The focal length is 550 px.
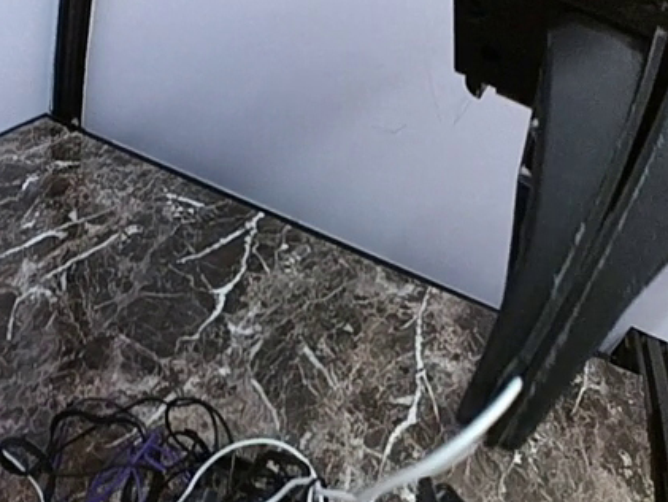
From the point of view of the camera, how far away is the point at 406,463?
335 mm

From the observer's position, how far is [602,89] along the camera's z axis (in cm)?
8.7

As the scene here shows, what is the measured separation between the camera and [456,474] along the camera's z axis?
0.337m

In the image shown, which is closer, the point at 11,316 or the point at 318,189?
the point at 11,316

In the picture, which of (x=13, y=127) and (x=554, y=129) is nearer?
(x=554, y=129)

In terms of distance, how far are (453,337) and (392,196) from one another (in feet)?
0.560

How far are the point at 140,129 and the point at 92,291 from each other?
30.1 cm

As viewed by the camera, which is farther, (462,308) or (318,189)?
(318,189)

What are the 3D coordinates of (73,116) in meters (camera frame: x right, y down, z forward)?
(-0.331, -0.169, 0.625)

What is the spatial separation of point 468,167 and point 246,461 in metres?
0.345

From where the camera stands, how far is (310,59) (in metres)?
0.511

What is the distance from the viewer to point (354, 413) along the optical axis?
359 mm

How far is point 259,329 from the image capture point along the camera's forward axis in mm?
398

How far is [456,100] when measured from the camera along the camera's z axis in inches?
19.15

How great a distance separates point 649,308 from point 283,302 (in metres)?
0.394

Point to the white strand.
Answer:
(440, 461)

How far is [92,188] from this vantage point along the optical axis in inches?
18.78

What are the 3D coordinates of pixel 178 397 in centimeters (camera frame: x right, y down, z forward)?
(-9.8, 9.4, 32.8)
